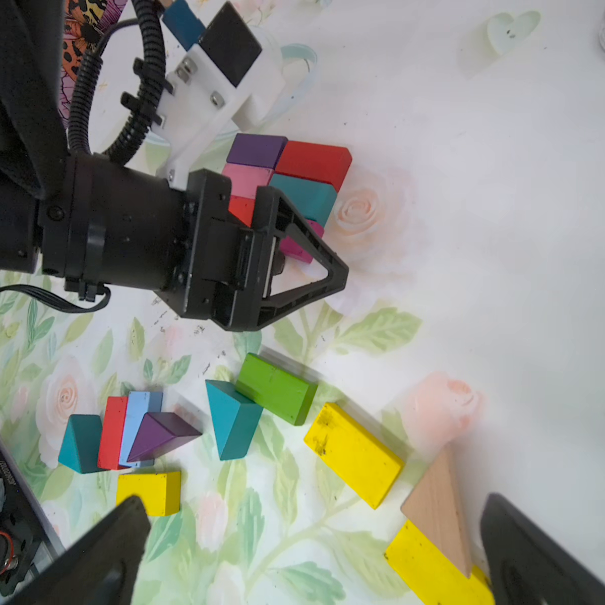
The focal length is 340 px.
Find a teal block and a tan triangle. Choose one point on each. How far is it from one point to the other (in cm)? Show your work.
Teal block: at (235, 412), depth ≈ 23.9 cm
Tan triangle: at (433, 502), depth ≈ 17.4 cm
Gap in the image plane ≈ 11.9 cm
Depth gap = 23.9 - 17.4 = 6.5 cm
Total distance = √(gap in the image plane² + depth gap²) = √(11.9² + 6.5²) = 13.6 cm
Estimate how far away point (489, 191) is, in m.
0.223
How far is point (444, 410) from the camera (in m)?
0.207
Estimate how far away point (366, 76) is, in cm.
29.0
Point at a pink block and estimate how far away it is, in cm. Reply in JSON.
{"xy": [258, 175], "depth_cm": 30.3}
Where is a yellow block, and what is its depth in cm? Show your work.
Location: (339, 439)
Edge pixels: (336, 473), (370, 433)
Span in pixels = √((370 - 336)² + (473 - 433)²) = 52 px
Actual span ≈ 3.2 cm
Depth = focal length · actual span / span in pixels = 340 · 3.2 / 52 = 20.9 cm
